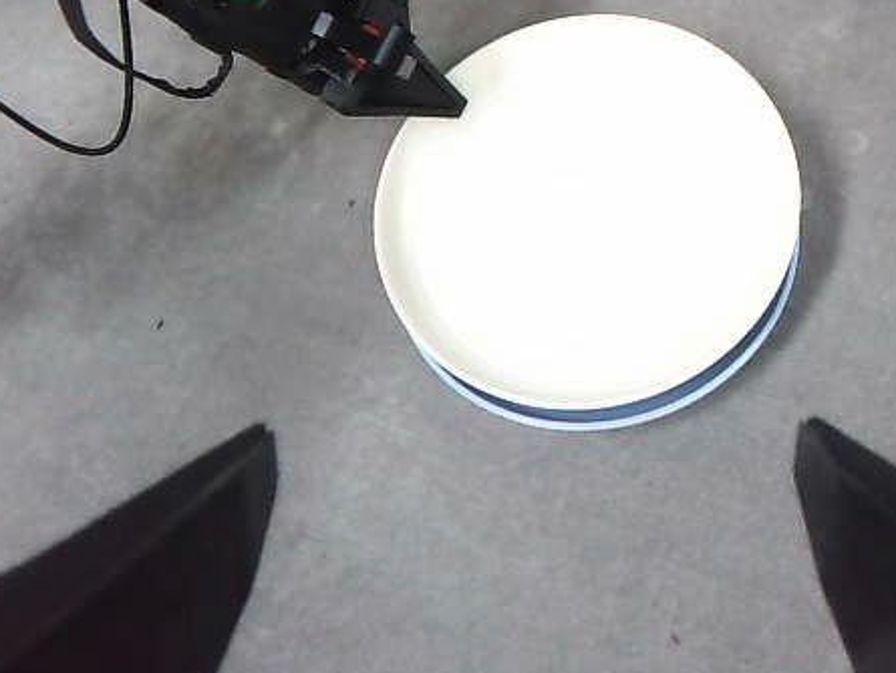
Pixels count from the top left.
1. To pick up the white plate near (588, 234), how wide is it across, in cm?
Looks like 20 cm.
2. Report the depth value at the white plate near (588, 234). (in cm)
The depth is 44 cm.
